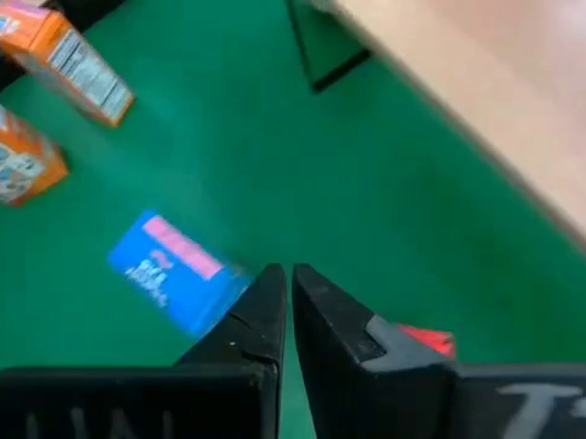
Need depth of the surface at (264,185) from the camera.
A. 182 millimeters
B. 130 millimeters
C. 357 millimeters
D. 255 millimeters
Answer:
C
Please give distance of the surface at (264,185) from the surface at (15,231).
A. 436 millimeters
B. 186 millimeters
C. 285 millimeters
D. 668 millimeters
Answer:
C
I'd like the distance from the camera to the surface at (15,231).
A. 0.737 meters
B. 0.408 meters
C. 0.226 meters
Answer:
B
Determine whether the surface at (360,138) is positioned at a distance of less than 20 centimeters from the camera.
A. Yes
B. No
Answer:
B
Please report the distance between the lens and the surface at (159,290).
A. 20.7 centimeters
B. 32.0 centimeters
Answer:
A
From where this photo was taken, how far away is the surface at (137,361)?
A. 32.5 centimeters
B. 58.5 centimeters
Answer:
A
